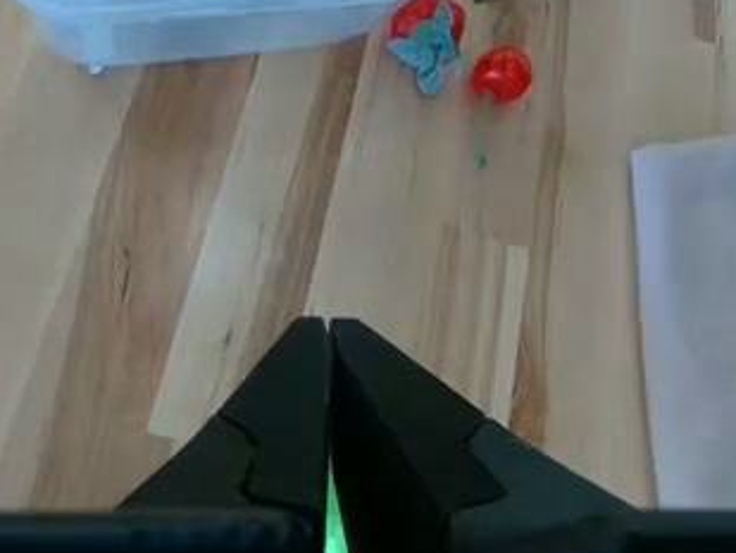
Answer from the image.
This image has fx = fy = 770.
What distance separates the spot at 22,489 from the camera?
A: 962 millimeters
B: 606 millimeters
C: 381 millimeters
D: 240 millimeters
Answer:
D
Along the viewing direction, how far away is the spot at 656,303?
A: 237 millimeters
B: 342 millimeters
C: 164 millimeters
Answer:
B
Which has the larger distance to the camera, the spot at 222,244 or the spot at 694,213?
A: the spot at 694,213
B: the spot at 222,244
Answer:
A
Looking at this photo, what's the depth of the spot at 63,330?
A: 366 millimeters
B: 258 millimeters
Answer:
B
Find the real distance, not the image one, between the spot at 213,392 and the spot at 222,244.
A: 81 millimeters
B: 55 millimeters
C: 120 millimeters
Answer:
B
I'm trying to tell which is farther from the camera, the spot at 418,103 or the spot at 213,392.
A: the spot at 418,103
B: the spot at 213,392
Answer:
A
